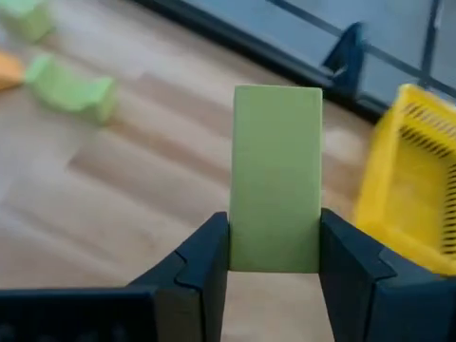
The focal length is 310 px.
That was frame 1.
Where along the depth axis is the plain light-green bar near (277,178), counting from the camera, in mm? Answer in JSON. {"result_mm": 99}
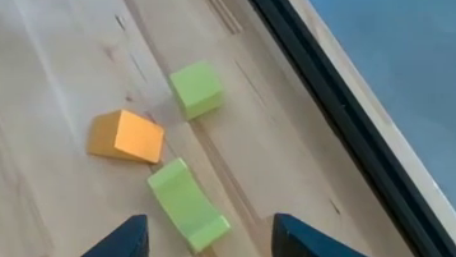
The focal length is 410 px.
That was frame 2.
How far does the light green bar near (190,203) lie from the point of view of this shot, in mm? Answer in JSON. {"result_mm": 299}
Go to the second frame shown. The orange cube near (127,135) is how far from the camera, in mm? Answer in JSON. {"result_mm": 296}
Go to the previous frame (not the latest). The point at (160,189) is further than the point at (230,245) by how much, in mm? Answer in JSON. {"result_mm": 161}
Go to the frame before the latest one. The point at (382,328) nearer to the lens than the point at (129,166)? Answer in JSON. {"result": true}
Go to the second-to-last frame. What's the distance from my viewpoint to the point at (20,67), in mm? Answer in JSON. {"result_mm": 272}
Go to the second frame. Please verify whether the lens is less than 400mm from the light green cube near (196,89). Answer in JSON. {"result": true}
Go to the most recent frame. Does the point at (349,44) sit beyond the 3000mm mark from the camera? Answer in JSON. {"result": false}
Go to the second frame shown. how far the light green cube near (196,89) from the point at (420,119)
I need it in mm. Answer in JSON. {"result_mm": 1165}
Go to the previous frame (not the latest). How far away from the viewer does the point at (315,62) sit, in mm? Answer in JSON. {"result_mm": 324}
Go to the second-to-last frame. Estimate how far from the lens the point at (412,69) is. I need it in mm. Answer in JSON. {"result_mm": 1768}
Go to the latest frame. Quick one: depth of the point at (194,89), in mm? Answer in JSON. {"result_mm": 308}
